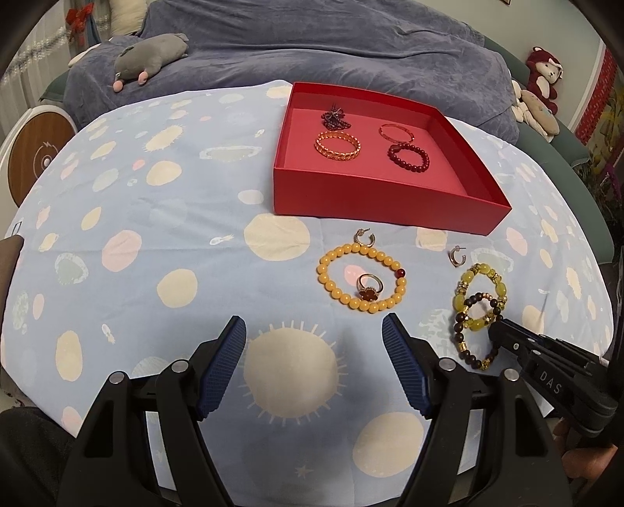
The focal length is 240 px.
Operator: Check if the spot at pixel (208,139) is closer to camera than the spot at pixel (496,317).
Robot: No.
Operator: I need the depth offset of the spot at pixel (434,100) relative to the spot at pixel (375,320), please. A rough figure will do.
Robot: 0.58 m.
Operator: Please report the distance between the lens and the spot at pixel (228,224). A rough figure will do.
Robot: 0.20 m.
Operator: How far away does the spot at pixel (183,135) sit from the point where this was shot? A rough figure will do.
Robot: 0.27 m.
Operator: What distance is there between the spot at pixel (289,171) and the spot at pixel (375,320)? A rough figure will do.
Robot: 0.12 m.
